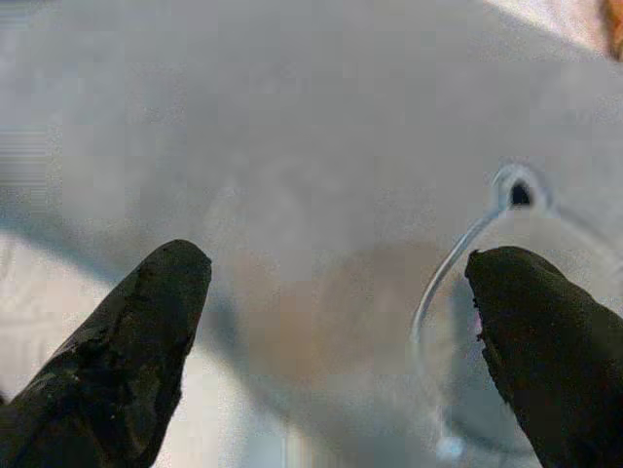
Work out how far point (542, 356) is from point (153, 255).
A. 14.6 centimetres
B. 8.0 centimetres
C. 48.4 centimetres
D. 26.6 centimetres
B. 8.0 centimetres
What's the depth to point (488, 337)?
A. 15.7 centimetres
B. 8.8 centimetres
B. 8.8 centimetres
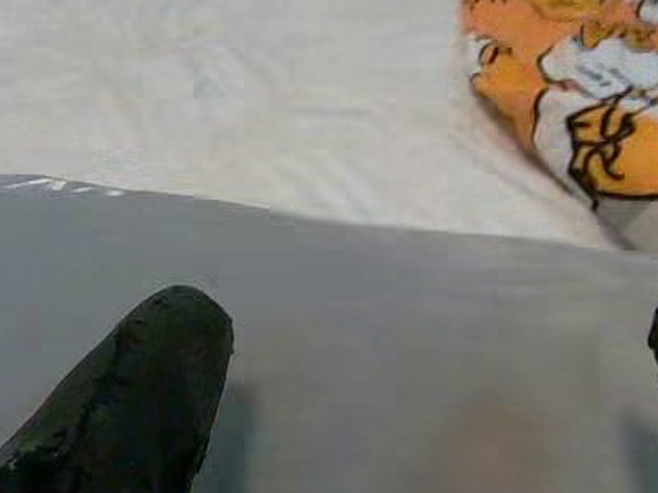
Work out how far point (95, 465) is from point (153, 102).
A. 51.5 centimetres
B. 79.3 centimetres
A. 51.5 centimetres
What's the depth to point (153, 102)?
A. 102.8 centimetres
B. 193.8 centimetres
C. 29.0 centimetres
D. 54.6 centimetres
D. 54.6 centimetres
